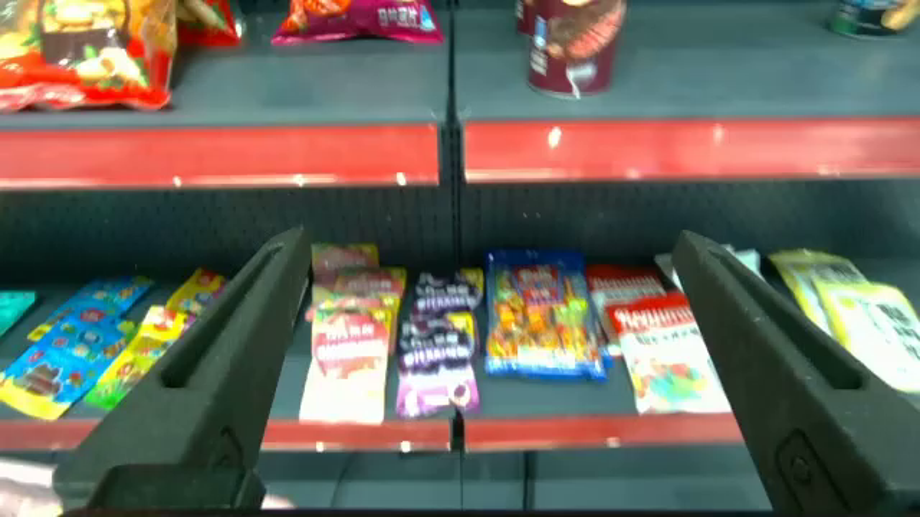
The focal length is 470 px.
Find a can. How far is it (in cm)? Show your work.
Location: (577, 23)
Opposite edges: (531, 49), (614, 49)
Span in pixels = 614 - 531 = 83 px
Real span: about 6.0 cm
Distance from the camera = focal length * real span / span in pixels = 470 * 6.0 / 83 = 34.0 cm
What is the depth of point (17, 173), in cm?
34.4
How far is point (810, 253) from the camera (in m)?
0.822
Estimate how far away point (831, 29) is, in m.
0.470
